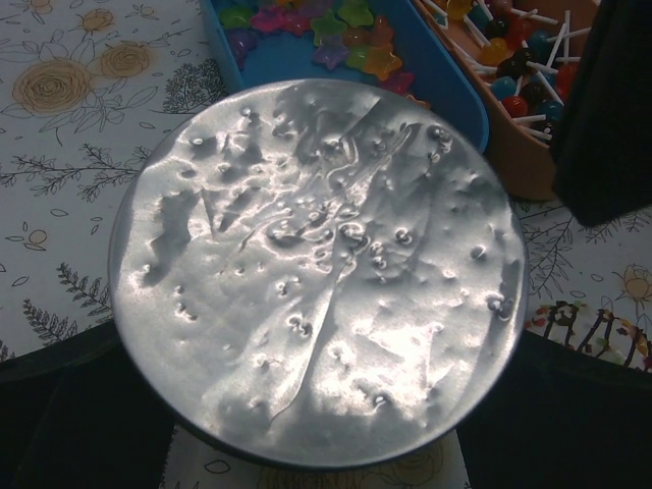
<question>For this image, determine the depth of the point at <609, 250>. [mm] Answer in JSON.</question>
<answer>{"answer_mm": 205}</answer>
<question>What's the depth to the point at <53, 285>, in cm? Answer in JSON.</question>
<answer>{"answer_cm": 17.2}</answer>
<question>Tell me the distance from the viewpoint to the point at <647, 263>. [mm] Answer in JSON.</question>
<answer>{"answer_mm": 204}</answer>
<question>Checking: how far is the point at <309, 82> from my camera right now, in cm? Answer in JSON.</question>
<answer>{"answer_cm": 9.5}</answer>
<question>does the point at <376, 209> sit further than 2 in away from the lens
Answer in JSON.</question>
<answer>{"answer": true}</answer>
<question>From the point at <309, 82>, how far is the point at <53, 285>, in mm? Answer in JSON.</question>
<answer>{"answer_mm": 147}</answer>
